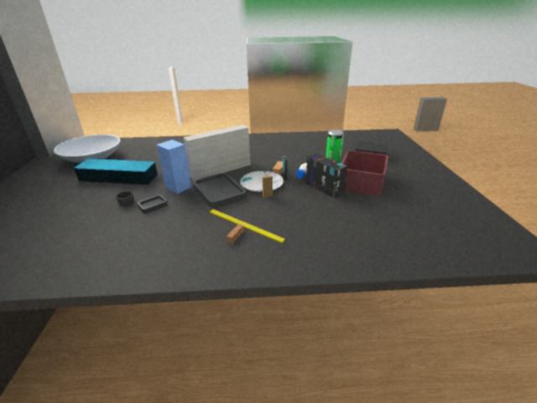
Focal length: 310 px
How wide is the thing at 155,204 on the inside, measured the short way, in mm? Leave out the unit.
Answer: 43
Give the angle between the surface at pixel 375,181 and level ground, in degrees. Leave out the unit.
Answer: 90
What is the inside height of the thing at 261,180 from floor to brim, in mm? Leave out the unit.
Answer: 10
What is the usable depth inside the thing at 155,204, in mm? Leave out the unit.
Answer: 11
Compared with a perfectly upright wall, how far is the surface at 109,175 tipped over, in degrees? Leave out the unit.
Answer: 0
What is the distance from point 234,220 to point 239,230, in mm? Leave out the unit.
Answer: 67
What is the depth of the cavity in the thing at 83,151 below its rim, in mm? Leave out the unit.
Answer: 53
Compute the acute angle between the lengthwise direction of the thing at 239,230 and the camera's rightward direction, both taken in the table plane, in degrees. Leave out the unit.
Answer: 64
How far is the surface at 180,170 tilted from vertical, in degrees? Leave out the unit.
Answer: 0
